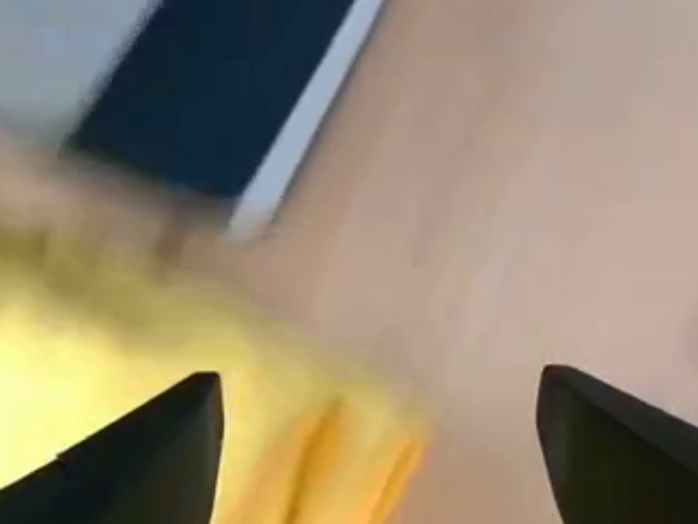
Query: Compare the surface at (26, 466) with the surface at (128, 499): which one is closer to the camera?
Options: the surface at (128, 499) | the surface at (26, 466)
Result: the surface at (128, 499)
Query: Could you estimate how far the surface at (328, 359) is from the camera?
Options: 22.5 inches | 15.5 inches | 7.3 inches | 10.6 inches
Result: 7.3 inches
Query: Camera distance of the yellow cloth located at (61, 406)?
Options: 7.5 inches | 13.2 inches | 4.3 inches | 2.5 inches
Result: 7.5 inches
